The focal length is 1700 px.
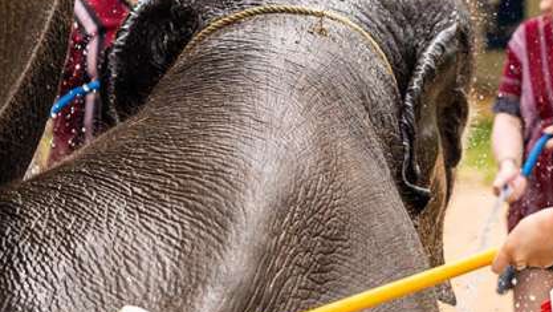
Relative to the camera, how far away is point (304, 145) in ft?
7.50

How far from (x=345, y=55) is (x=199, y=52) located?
0.22 metres

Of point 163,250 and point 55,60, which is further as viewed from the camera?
point 55,60

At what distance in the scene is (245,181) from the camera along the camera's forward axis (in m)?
2.14

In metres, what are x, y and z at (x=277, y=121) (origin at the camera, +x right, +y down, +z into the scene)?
(0.00, -0.05, 2.30)

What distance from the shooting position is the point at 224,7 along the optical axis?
267 cm

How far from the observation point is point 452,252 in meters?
10.8

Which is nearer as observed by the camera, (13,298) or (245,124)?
(13,298)

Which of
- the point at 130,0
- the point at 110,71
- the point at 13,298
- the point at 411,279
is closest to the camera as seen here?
the point at 13,298

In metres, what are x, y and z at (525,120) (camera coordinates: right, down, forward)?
(0.85, -0.12, 5.74)

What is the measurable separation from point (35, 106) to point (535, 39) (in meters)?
3.50

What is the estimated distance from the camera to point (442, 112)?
3.04 metres

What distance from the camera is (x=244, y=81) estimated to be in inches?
94.1

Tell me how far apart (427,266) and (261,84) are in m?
0.40

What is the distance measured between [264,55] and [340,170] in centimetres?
24

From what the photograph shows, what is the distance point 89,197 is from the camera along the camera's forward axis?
208cm

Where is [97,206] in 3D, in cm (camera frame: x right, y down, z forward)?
(-21, 6, 205)

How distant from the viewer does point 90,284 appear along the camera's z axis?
75.8 inches

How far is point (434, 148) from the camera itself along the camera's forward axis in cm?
287

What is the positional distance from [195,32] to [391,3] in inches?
13.7

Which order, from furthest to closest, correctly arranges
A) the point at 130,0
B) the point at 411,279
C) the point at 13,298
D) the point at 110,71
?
1. the point at 130,0
2. the point at 110,71
3. the point at 411,279
4. the point at 13,298

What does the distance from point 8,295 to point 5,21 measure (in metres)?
0.31

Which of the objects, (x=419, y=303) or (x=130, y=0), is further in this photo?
(x=130, y=0)
